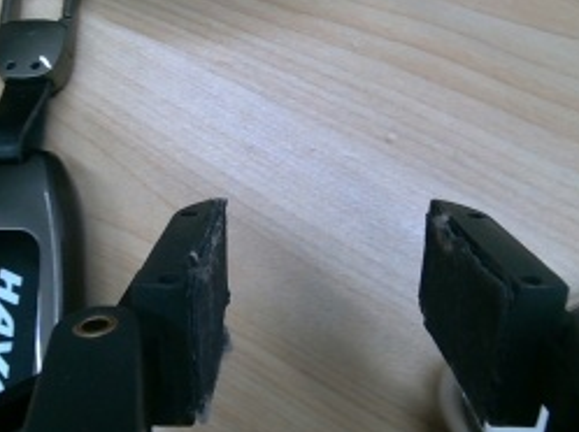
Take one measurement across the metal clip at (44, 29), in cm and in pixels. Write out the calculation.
True span: about 2.1 cm
Edge pixels: (0, 25), (76, 33)
Apparent span = sqrt((76 - 0)^2 + (33 - 25)^2) = 76 px
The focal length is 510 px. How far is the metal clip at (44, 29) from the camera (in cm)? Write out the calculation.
Distance from the camera = focal length * true span / apparent span = 510 * 2.1 / 76 = 14.1 cm
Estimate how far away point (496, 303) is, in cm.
7.3
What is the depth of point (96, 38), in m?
0.154
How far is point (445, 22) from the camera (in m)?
0.162
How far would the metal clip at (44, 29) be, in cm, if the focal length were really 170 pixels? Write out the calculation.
Distance from the camera = focal length * true span / apparent span = 170 * 2.1 / 76 = 4.7 cm
